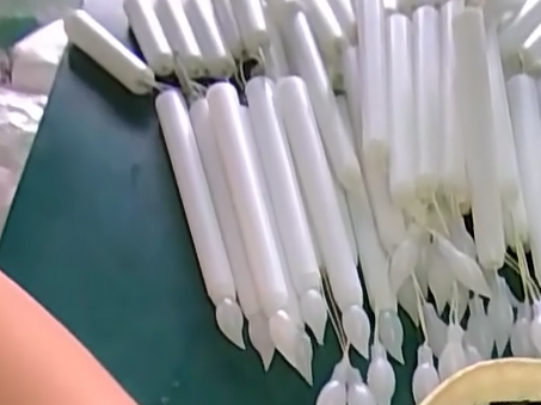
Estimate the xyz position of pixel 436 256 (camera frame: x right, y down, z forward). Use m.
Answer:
(0.073, 0.024, 0.305)

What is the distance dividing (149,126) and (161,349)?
15.6cm

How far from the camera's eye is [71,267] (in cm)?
33.8

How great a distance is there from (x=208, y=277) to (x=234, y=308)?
0.069ft

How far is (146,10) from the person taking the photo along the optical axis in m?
0.510

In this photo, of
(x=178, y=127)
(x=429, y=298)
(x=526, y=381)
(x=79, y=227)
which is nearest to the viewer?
(x=526, y=381)

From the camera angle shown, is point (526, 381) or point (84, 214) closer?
point (526, 381)

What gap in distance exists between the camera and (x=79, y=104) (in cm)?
42.8

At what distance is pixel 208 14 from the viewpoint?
0.539 meters

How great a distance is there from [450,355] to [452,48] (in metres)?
0.185

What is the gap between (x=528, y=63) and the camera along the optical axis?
40.1 cm

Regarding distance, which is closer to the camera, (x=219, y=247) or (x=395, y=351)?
(x=395, y=351)

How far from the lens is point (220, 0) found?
1.712 ft

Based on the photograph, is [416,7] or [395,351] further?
[416,7]

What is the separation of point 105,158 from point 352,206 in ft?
0.468

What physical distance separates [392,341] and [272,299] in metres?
0.053

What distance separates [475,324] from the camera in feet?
0.959

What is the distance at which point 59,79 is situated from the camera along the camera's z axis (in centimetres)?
44.3

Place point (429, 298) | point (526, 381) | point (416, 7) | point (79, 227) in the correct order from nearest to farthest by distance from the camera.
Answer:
point (526, 381), point (429, 298), point (79, 227), point (416, 7)

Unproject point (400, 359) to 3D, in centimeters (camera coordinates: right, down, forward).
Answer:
(5.3, 6.4, 28.3)

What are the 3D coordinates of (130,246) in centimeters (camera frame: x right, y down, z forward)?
(-6.8, 2.2, 34.2)

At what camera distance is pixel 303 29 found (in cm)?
46.3

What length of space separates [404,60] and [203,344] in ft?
0.663
